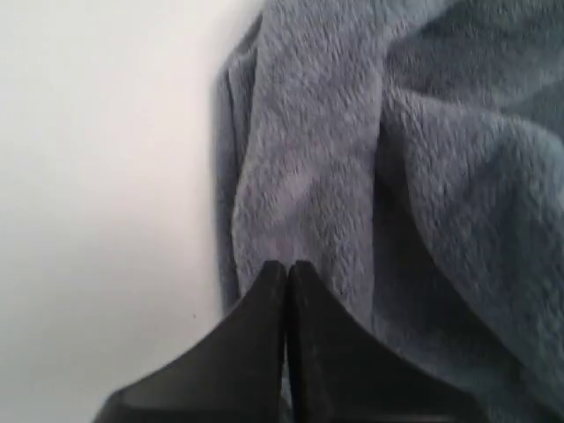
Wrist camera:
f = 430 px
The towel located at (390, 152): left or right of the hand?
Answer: right
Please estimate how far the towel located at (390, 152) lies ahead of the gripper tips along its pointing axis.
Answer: 0.081m
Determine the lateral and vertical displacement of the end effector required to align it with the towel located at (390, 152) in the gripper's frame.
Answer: right: 0.047m / up: 0.025m
